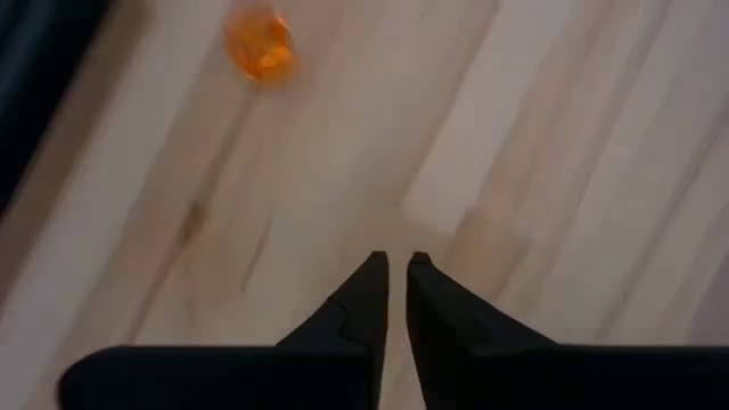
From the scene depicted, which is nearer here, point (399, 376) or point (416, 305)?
point (416, 305)

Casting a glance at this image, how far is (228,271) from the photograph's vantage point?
0.138 metres

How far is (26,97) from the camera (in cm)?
12.8

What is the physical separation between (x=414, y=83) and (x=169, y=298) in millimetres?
122

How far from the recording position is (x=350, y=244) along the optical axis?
137 mm

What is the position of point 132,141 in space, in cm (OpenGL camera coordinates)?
(-8.9, 2.5, -13.9)

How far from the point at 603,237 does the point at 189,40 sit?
17.2 cm

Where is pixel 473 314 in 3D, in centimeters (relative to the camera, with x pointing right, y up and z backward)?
(2.0, -2.0, -6.8)

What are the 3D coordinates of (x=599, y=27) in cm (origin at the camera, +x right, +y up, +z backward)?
(8.7, 6.8, -13.6)

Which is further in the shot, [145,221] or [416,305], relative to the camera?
[145,221]

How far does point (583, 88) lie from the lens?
136 mm

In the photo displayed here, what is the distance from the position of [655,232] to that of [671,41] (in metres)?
0.071

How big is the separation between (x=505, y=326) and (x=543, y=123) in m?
0.099

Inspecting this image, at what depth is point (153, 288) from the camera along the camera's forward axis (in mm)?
138

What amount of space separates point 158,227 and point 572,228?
0.155 m

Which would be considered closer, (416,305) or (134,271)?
(416,305)

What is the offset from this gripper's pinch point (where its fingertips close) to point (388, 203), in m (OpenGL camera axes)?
(-0.002, 0.021, -0.028)

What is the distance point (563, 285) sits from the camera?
135 millimetres

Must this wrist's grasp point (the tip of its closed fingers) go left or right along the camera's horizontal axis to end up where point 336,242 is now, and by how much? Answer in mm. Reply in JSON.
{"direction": "left", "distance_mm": 21}

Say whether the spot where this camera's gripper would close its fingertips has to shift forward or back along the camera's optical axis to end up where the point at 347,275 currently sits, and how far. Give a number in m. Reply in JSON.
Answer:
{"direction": "forward", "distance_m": 0.027}

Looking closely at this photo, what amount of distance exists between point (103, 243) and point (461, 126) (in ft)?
0.467

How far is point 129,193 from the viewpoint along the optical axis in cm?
13.9

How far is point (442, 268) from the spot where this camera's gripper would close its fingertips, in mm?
32

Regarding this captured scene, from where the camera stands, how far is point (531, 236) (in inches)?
5.35

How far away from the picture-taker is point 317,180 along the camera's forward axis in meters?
0.138
